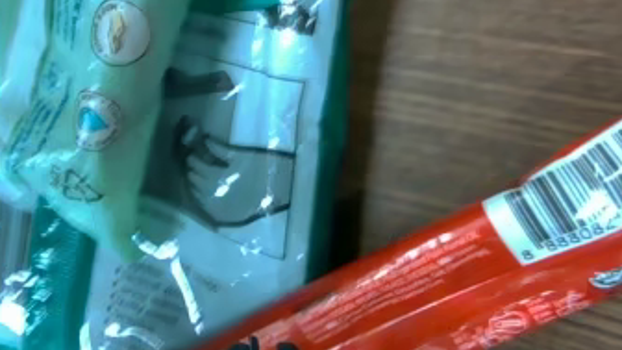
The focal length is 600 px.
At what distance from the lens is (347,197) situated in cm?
13.6

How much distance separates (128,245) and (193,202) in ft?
0.065

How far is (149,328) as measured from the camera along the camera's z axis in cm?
15.1

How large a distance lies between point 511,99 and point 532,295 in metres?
0.037

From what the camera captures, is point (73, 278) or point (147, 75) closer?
point (147, 75)

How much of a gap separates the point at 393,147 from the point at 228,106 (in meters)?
0.036

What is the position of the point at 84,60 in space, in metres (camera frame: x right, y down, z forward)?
(-0.045, -0.023, 0.115)

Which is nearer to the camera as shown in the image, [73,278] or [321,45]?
[321,45]

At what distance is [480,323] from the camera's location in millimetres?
113

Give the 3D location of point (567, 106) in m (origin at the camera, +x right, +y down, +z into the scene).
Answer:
(0.048, -0.013, 0.116)

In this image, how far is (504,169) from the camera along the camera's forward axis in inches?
4.81

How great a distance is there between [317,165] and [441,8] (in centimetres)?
4.0

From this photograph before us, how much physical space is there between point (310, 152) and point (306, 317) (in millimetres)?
33

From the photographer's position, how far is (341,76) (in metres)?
0.121

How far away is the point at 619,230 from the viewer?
10.3cm

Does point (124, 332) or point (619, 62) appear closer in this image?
point (619, 62)

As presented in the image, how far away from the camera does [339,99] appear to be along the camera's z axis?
4.80 inches

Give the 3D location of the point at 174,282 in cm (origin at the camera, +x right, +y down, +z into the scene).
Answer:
(-3.4, 2.6, 14.7)

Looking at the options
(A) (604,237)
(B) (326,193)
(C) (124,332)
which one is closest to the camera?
(A) (604,237)

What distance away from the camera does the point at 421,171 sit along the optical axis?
0.129 m

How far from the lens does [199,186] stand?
13.5 cm

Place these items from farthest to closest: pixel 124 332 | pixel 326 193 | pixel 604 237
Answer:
1. pixel 124 332
2. pixel 326 193
3. pixel 604 237
